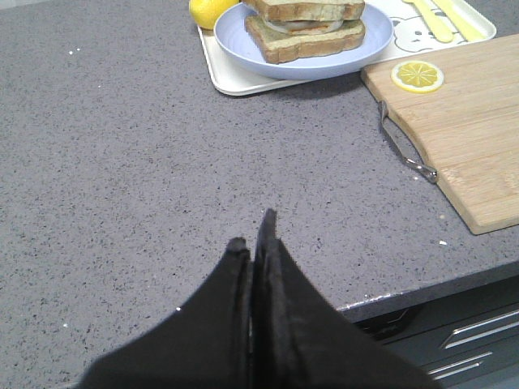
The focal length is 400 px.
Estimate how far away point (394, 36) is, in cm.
54.3
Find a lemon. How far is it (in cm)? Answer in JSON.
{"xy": [415, 76], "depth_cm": 45.5}
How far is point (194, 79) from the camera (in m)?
0.513
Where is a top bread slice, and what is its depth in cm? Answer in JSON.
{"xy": [290, 14], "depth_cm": 45.8}
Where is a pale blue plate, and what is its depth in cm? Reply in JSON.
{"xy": [235, 40], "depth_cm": 52.7}
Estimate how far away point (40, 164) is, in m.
0.432
